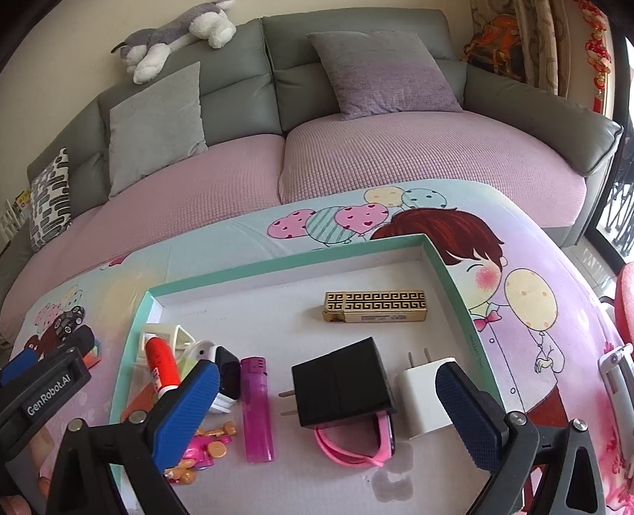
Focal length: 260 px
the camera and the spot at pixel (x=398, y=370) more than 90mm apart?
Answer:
Yes.
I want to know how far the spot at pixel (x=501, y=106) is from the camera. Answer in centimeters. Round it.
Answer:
~61cm.
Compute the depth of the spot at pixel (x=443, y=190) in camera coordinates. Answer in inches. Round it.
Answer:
~13in.
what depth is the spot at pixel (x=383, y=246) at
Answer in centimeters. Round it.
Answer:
~23cm.
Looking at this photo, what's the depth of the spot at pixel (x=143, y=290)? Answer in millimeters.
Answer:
~284mm.
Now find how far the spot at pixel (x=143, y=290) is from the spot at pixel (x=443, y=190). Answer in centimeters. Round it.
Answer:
~42cm.
